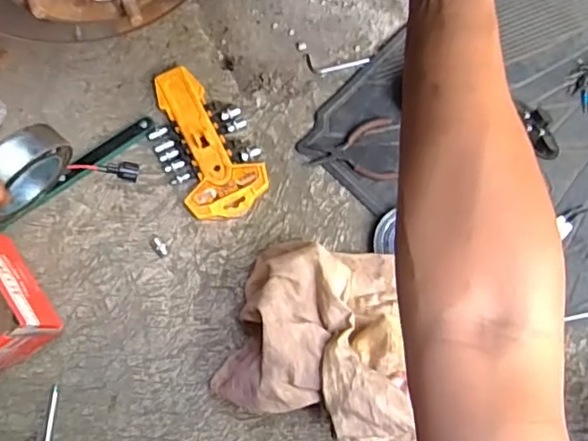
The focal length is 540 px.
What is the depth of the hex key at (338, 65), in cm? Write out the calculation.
Edge pixels: (304, 58), (370, 61)
Actual size: about 9.3 cm
Size in pixels = sqrt((370 - 304)^2 + (61 - 58)^2) = 66 px
Distance = focal length * actual size / size in pixels = 540 * 9.3 / 66 = 76.1 cm
